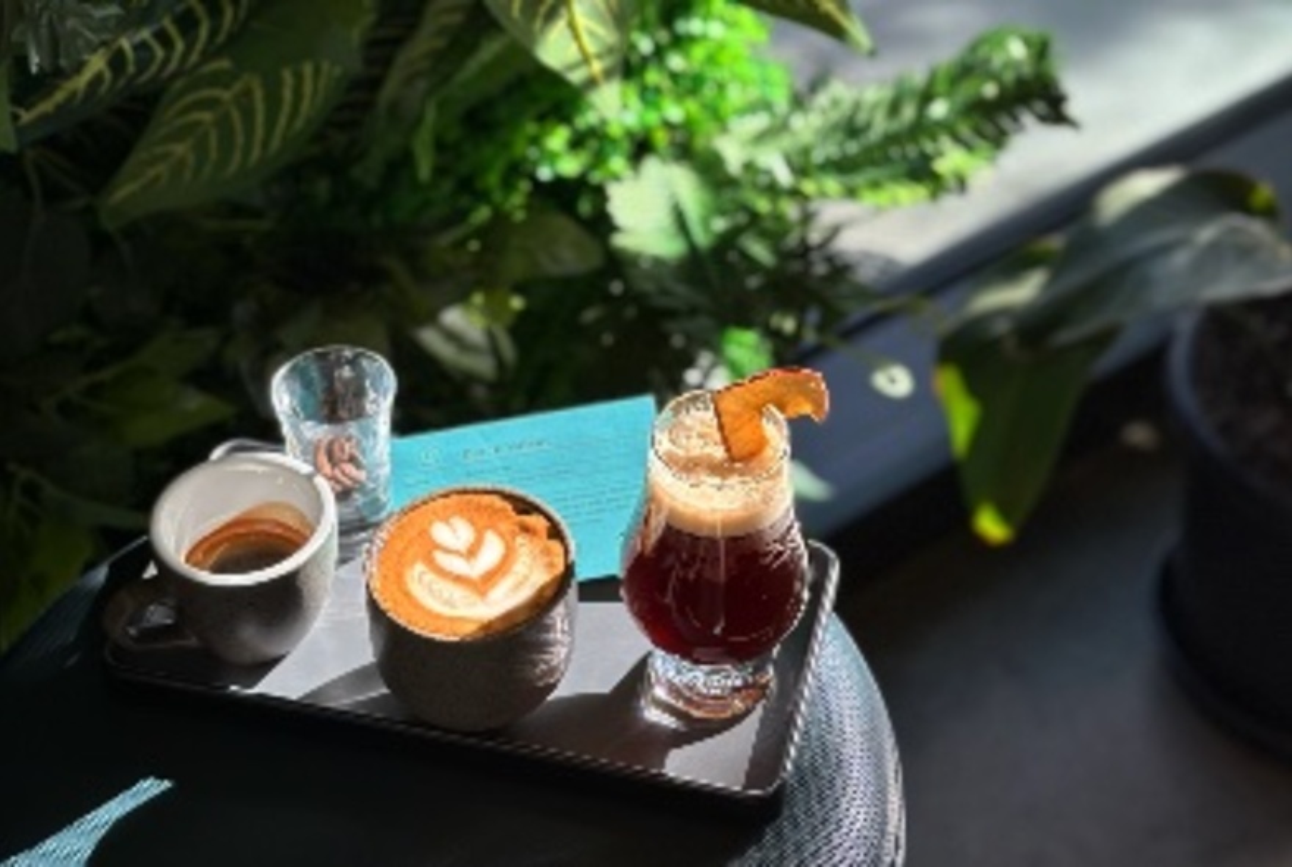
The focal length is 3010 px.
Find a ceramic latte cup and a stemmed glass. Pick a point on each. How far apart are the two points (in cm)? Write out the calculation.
Ceramic latte cup: at (470, 607), depth ≈ 120.9 cm
Stemmed glass: at (712, 565), depth ≈ 119.8 cm
Difference across the image ≈ 9.9 cm
Depth difference = 120.9 - 119.8 = 1.1 cm
Distance = √(difference across the image² + depth difference²) = √(9.9² + 1.1²) = 10.0 cm
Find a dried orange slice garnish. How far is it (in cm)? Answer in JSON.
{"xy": [761, 397], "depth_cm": 118.2}
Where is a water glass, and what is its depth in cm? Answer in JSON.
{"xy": [341, 431], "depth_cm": 132.6}
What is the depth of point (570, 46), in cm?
143.8
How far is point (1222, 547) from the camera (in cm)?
176.7
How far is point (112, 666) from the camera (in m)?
1.270
